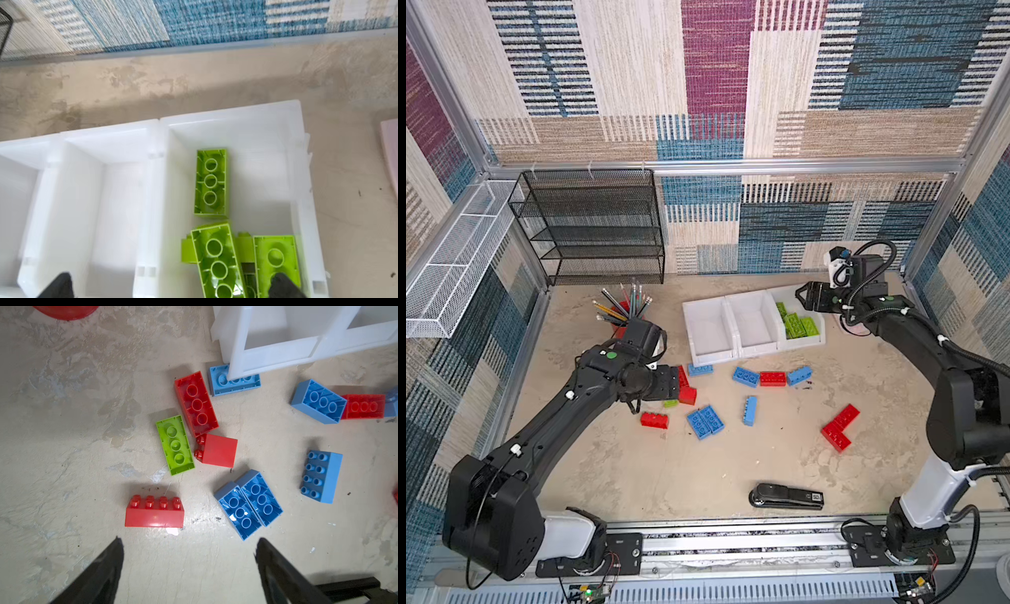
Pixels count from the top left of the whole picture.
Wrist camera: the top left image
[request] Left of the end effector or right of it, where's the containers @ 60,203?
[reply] left
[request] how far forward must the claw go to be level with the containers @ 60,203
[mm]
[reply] 156
